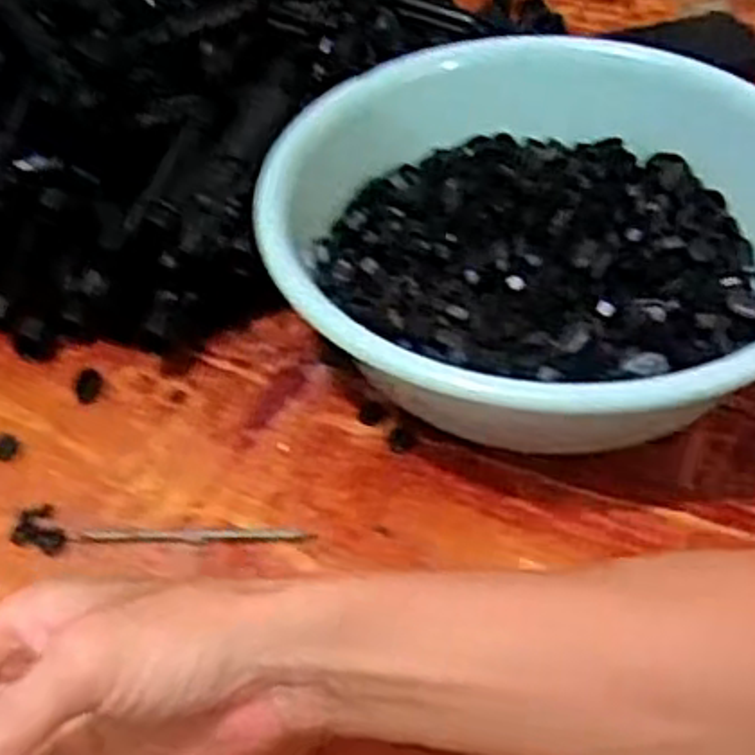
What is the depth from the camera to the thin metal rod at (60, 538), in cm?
49.2
